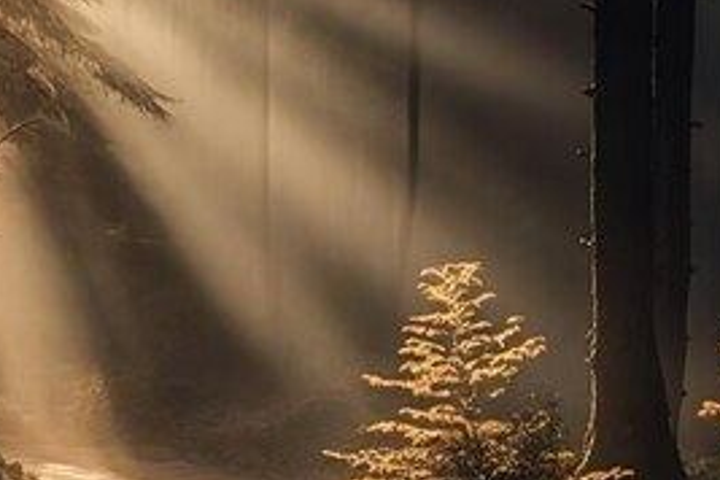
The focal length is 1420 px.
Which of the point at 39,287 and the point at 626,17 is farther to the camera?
the point at 39,287

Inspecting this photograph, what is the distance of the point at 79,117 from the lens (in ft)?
82.4

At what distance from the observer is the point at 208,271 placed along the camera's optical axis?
1327 inches

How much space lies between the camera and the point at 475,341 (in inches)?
434

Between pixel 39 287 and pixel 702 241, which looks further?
pixel 702 241

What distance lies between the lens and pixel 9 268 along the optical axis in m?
36.9

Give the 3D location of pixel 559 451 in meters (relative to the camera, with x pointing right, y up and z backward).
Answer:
(1.52, -1.62, -11.17)

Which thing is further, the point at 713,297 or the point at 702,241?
the point at 702,241

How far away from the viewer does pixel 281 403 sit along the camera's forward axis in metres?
26.6

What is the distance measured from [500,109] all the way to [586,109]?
7.81ft

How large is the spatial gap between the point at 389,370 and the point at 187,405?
4337 mm

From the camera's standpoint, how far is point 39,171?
94.9 feet

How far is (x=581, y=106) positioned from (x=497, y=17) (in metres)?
3.11

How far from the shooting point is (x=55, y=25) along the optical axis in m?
19.3

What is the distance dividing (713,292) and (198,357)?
14.4m

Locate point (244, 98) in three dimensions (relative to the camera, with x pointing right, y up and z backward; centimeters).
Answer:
(-333, 406, -4049)

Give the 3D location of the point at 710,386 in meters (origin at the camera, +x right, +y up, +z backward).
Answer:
(5.74, -2.41, -24.21)

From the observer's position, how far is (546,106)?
119 feet

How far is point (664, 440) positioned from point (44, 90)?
36.0ft

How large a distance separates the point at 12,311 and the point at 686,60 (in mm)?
22177

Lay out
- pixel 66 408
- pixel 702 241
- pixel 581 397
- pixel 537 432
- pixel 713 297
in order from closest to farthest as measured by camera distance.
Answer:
pixel 537 432 → pixel 581 397 → pixel 66 408 → pixel 713 297 → pixel 702 241

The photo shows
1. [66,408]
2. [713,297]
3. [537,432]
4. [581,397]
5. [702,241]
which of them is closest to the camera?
[537,432]

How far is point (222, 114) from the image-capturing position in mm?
40263
